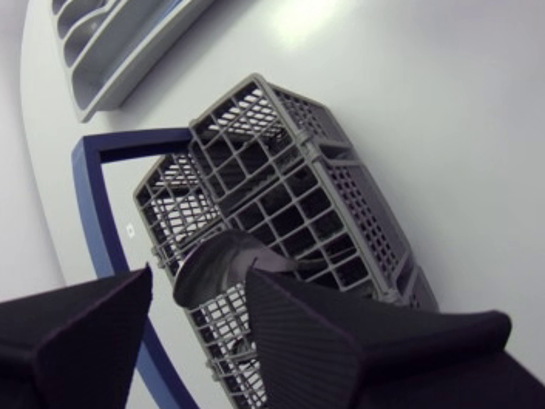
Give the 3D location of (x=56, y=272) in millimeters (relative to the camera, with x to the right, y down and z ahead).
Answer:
(-429, 146, 601)

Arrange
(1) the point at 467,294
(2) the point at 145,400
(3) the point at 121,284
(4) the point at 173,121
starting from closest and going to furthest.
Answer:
(3) the point at 121,284 → (1) the point at 467,294 → (4) the point at 173,121 → (2) the point at 145,400

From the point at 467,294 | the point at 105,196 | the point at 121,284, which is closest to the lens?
the point at 121,284

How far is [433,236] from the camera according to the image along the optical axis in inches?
10.74

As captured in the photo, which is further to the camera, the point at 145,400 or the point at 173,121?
the point at 145,400

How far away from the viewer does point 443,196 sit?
26.6 cm

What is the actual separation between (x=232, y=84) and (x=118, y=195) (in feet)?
0.80

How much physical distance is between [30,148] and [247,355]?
0.68m

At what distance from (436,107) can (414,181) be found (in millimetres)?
63

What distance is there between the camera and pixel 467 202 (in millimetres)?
256

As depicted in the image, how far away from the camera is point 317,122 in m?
0.25

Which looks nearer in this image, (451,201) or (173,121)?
(451,201)

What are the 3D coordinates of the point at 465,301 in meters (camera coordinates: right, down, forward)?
(0.169, 0.083, 0.260)

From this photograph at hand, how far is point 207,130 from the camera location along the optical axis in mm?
233

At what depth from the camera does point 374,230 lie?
0.21 meters

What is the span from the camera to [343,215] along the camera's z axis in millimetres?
186

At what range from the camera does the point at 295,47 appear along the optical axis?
312 millimetres

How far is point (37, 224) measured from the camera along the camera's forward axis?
1.996 ft

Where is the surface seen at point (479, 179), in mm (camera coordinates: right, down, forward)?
(170, -17, 249)

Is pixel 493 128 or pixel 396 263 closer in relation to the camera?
pixel 396 263

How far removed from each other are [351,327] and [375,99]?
265mm

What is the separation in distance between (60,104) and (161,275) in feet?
1.25

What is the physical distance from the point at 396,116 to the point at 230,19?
20.5cm
